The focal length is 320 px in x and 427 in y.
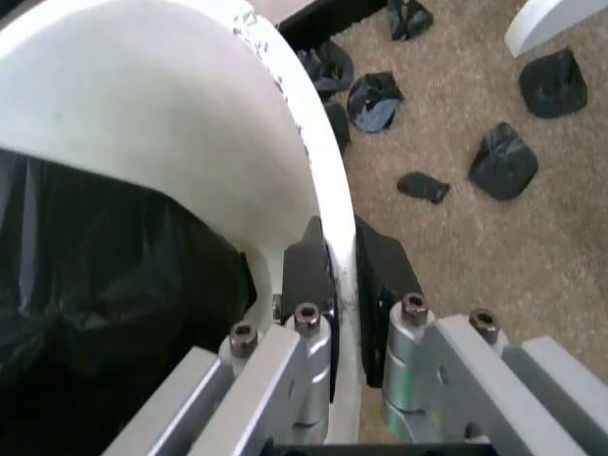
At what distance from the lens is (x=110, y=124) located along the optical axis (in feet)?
0.63

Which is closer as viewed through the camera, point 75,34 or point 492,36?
point 75,34

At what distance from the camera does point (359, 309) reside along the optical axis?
111 millimetres

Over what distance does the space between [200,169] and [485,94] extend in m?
0.32

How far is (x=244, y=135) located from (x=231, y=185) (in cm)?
5.2

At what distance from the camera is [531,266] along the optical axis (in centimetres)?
30.4

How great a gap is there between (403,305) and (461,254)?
0.902 feet

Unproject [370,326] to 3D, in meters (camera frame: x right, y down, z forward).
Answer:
(0.021, 0.023, 0.101)

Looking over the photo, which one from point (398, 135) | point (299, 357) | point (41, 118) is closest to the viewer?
point (299, 357)

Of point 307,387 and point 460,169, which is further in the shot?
point 460,169

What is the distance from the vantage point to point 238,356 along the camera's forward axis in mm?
83

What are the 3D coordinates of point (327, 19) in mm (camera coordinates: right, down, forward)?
(30, -206, 421)

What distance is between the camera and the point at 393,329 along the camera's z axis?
87 millimetres

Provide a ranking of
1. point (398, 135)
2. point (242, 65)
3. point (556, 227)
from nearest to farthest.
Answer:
point (242, 65), point (556, 227), point (398, 135)

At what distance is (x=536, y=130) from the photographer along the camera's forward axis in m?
0.34

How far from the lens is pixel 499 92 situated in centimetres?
35.7

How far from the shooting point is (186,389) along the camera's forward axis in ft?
0.22

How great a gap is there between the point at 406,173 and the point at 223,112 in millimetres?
252

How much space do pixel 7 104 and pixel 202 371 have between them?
0.612ft

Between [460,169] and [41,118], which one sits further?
[460,169]

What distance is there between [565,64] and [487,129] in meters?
0.09

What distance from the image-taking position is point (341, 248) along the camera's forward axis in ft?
0.38

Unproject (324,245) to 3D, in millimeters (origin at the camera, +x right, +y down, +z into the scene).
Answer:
(7, 5, 113)
